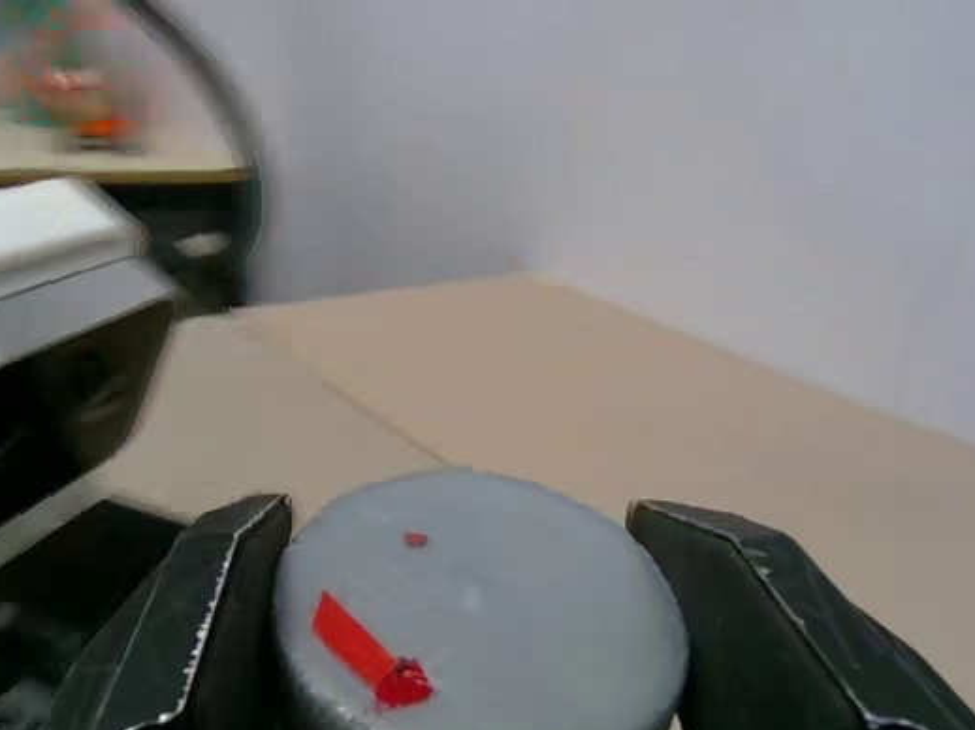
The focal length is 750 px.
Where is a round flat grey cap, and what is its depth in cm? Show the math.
Position in the image: (479, 631)
Edge pixels: (273, 616), (674, 710)
Apparent size = sqrt((674 - 273)**2 + (710 - 616)**2) = 412 px
Physical size ~ 4.2 cm
Depth = focal length * physical size / apparent size = 750 * 4.2 / 412 = 7.6 cm
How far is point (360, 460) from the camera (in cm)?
44.4
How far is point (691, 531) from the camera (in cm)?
8.6
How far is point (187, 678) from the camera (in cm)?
6.1
